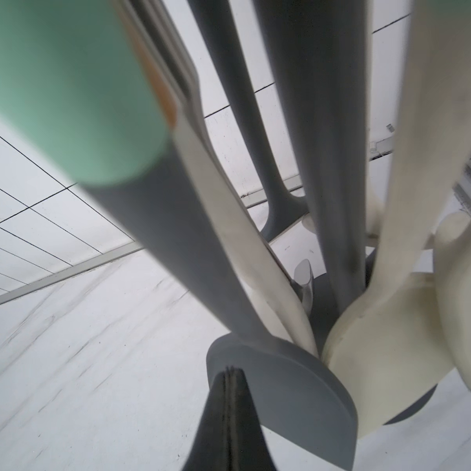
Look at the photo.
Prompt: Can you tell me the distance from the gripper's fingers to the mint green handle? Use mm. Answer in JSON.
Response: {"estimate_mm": 98}

